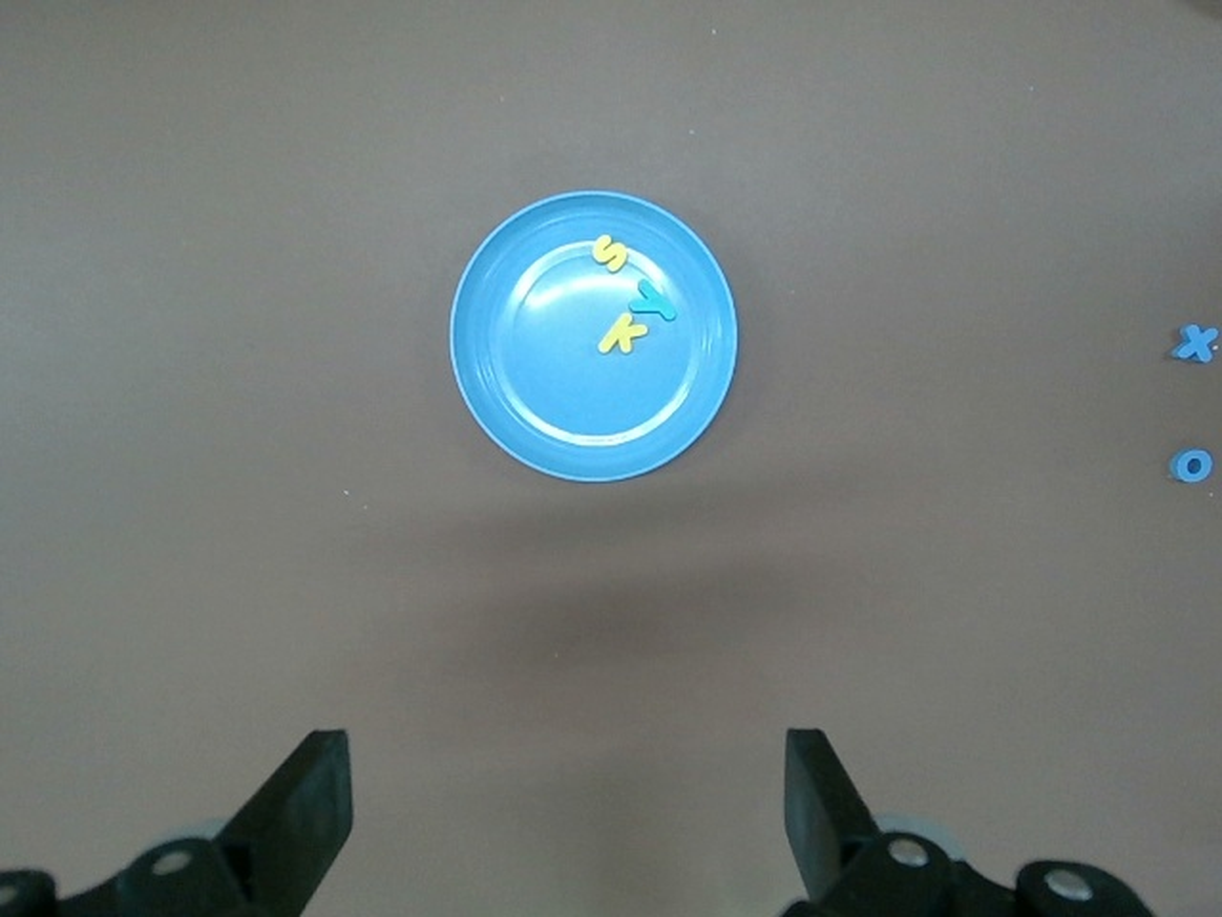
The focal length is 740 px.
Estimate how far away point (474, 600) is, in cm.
56.4
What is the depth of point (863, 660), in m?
0.568
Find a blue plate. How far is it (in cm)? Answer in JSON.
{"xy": [592, 323], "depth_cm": 52.2}
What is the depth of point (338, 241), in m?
0.519
